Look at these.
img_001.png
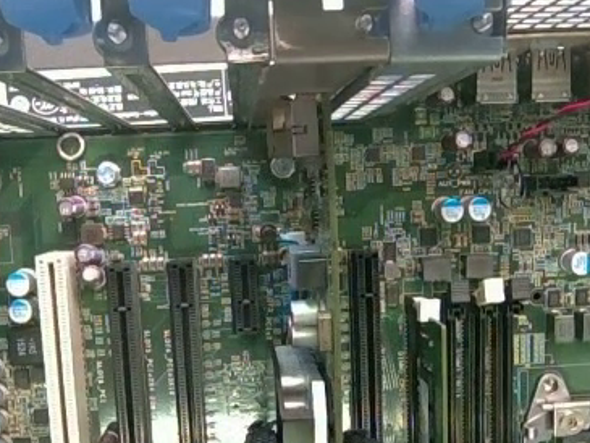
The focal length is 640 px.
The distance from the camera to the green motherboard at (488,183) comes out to 223 millimeters.
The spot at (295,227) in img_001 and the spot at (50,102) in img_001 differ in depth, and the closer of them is the spot at (50,102) in img_001.
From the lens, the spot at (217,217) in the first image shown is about 217 millimeters away.
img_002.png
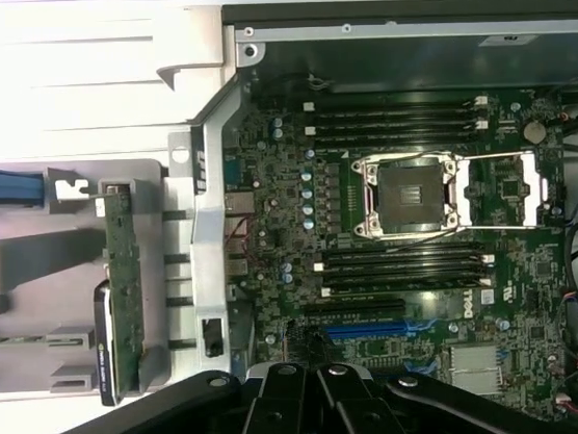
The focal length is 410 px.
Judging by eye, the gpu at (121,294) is 306 millimeters from the camera.
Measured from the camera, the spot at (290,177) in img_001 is 218 millimeters away.
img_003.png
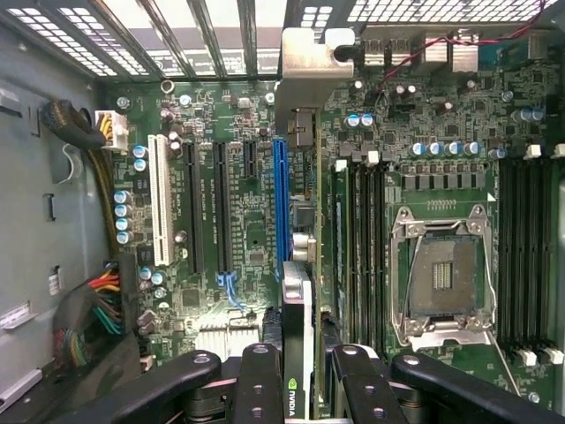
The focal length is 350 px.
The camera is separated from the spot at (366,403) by 78 millimeters.
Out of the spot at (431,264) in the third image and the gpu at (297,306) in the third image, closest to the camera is the gpu at (297,306) in the third image.
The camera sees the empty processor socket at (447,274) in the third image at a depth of 254 millimeters.
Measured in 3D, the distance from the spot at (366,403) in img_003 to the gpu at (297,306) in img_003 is 58 millimeters.
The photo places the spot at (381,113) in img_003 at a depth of 244 millimeters.
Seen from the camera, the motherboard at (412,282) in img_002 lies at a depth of 362 millimeters.
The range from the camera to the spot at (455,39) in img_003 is 215 millimeters.
